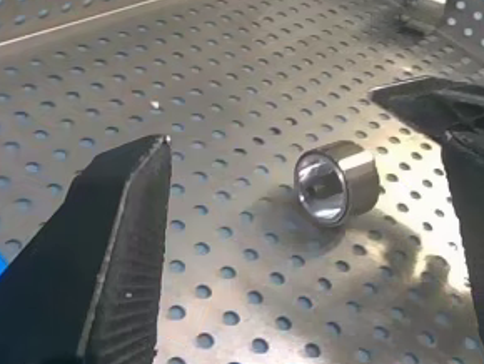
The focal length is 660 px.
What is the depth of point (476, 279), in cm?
9.4
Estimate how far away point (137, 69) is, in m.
0.348
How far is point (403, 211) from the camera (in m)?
0.321
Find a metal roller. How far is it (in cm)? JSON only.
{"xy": [336, 179], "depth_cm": 31.9}
